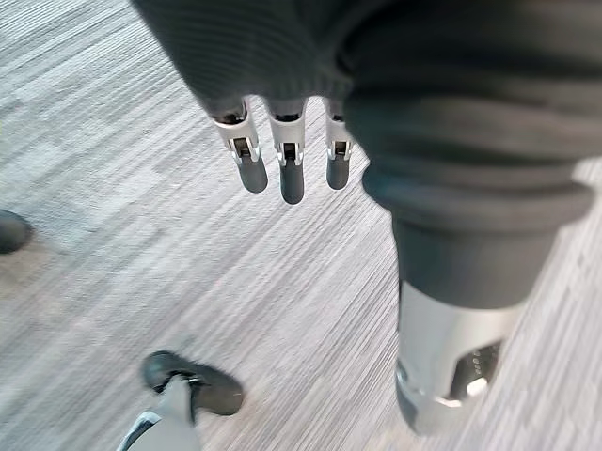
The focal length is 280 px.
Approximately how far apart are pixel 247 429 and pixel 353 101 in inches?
25.24

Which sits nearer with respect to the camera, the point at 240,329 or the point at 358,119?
the point at 358,119

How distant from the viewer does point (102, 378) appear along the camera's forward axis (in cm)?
46.6

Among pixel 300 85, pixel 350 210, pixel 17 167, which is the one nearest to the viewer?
pixel 300 85

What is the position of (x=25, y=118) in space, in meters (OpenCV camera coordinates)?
(-0.453, -0.187, 0.448)

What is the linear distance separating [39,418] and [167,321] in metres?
0.22

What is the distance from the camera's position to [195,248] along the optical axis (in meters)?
0.52

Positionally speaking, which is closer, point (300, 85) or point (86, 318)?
point (300, 85)

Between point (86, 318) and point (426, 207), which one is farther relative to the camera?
point (86, 318)

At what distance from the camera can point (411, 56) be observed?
0.05 metres

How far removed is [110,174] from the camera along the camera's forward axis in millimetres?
486

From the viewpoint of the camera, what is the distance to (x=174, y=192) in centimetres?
51.7

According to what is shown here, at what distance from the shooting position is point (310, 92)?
7.4cm

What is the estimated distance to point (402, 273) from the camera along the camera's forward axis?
81mm

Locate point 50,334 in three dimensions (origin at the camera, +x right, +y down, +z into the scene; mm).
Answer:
(-404, 155, 441)

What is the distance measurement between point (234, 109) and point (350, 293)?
1.964 ft

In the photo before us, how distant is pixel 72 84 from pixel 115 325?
413 millimetres

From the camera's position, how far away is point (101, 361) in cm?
46.5

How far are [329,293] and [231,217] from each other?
0.27 metres

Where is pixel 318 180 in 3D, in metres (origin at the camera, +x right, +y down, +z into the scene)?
(0.021, -0.122, 0.630)

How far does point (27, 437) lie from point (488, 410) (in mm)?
1097

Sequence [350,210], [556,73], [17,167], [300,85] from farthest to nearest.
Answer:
1. [350,210]
2. [17,167]
3. [300,85]
4. [556,73]

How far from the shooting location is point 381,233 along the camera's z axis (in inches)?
27.95
